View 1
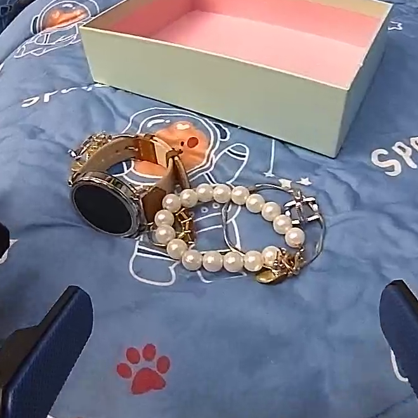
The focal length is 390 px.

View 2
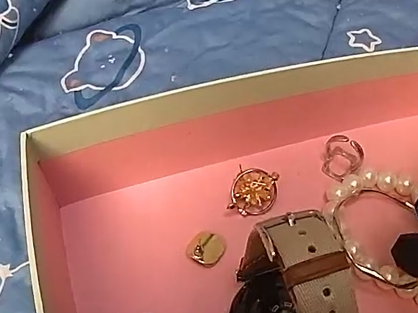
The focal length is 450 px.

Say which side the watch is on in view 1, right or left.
left
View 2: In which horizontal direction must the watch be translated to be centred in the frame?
left
